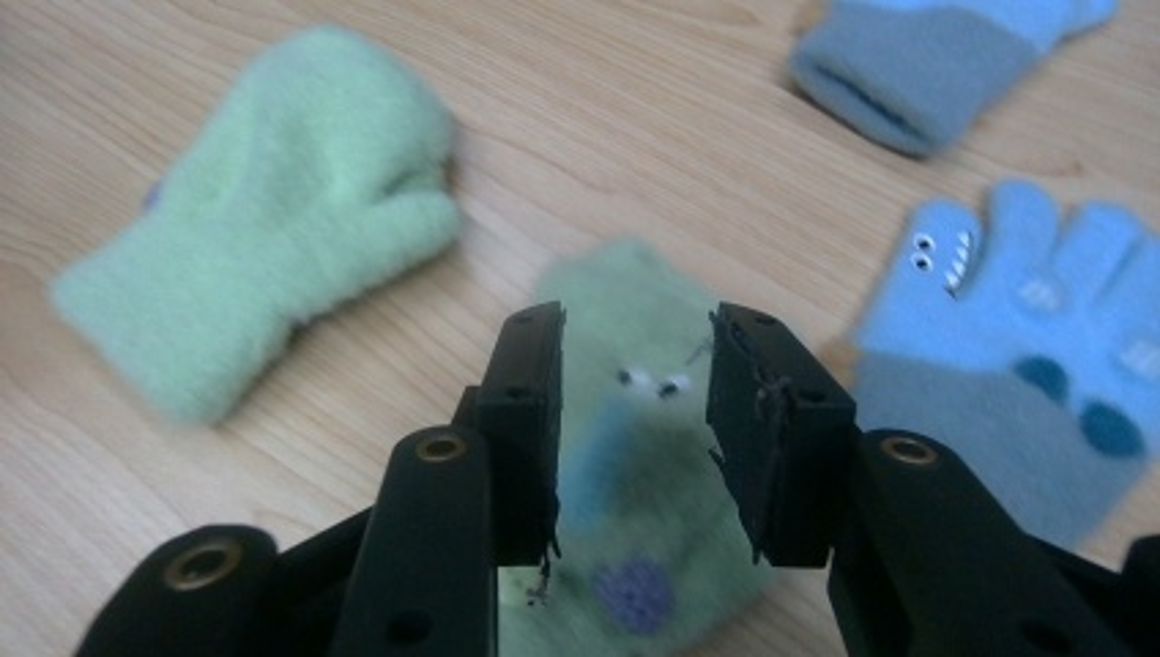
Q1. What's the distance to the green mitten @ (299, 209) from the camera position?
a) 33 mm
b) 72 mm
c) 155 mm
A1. c) 155 mm

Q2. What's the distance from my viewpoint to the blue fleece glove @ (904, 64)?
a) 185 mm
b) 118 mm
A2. a) 185 mm

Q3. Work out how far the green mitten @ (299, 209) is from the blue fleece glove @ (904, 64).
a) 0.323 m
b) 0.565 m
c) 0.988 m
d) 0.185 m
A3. d) 0.185 m

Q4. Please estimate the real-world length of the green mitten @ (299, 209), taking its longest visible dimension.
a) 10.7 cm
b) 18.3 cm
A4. a) 10.7 cm

